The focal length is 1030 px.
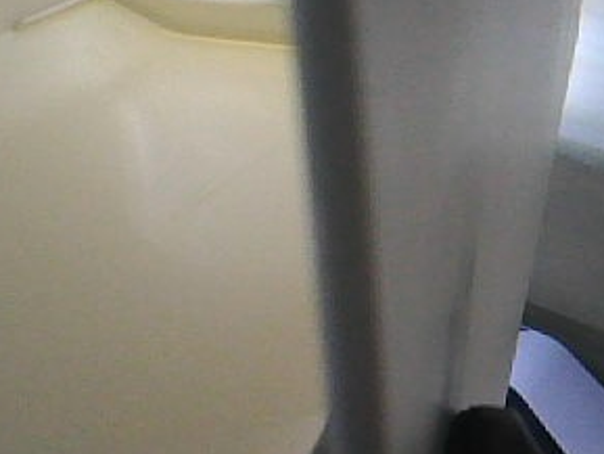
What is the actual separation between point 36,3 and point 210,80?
0.093 metres

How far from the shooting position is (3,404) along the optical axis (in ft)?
0.925

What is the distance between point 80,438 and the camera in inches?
10.78

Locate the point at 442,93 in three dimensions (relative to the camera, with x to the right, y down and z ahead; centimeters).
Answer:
(1.3, -1.3, 9.8)

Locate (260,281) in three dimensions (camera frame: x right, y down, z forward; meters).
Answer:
(-0.014, 0.019, 0.363)

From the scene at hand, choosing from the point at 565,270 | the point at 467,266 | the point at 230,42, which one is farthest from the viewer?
the point at 565,270

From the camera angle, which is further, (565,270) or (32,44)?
(565,270)

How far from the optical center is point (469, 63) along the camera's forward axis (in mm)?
114

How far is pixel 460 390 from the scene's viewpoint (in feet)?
0.433

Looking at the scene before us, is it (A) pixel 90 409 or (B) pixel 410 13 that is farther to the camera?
(A) pixel 90 409

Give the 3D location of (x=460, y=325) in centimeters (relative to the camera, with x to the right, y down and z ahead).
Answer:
(2.0, 1.2, 12.7)

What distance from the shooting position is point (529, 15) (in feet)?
0.557

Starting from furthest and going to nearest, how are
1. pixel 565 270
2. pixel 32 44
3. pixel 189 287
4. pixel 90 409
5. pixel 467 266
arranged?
pixel 565 270, pixel 32 44, pixel 189 287, pixel 90 409, pixel 467 266

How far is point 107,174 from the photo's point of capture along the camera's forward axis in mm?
432

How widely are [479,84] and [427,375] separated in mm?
41

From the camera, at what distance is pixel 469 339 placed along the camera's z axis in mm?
139

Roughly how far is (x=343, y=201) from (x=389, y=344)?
0.049 ft

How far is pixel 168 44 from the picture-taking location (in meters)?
0.551

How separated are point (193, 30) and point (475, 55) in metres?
0.464

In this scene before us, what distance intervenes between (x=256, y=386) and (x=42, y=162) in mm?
163

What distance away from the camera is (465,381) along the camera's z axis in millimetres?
137

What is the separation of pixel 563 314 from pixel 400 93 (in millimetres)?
726

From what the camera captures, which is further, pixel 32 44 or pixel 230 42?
pixel 230 42
